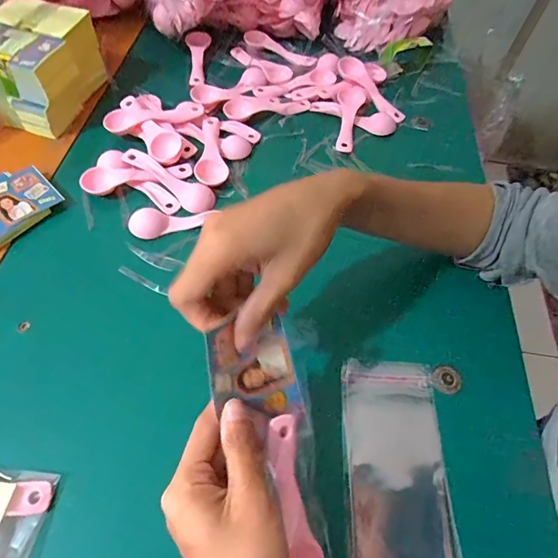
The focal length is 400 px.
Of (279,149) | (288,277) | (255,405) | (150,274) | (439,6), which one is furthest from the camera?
(439,6)

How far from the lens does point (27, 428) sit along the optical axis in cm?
30.2

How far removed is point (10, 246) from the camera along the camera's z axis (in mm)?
375

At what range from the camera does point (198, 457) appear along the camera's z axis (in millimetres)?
217

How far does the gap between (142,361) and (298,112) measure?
1.181 ft

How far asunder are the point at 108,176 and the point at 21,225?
3.78 inches

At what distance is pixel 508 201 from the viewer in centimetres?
31.2

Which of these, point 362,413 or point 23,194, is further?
point 23,194

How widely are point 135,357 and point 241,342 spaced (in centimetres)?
15.2

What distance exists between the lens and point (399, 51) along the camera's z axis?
528 mm

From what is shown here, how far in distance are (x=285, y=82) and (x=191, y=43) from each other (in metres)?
0.16

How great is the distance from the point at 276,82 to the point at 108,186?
26.3 centimetres

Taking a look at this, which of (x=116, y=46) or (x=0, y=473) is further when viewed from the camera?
(x=116, y=46)

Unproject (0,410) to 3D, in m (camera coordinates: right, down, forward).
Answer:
(-0.215, 0.101, 0.305)

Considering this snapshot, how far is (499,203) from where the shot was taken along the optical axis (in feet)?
1.03

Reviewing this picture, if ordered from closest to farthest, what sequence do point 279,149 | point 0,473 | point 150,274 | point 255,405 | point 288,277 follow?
point 288,277
point 255,405
point 0,473
point 150,274
point 279,149

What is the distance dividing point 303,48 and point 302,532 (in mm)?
608

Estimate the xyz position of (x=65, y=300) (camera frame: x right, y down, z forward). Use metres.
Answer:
(-0.193, 0.019, 0.358)

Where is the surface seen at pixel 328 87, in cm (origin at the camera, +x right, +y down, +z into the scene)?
(6.5, -25.1, 51.8)

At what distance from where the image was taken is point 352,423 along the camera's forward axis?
312mm

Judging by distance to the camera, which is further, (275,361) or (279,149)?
(279,149)

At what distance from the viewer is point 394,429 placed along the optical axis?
0.31 m

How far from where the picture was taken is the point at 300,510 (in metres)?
0.25
